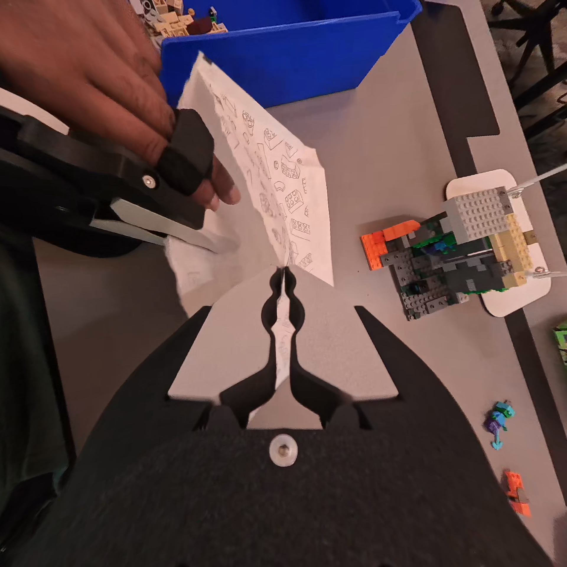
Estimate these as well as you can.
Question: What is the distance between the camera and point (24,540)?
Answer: Looks like 21.3 centimetres.

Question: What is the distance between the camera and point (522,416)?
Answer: Looks like 35.8 centimetres.

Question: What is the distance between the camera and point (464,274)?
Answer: Looks like 31.7 centimetres.

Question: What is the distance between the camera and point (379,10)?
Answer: Looks like 28.8 centimetres.

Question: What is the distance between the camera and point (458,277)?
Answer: Looks like 32.4 centimetres.

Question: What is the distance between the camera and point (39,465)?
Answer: Looks like 18.3 centimetres.

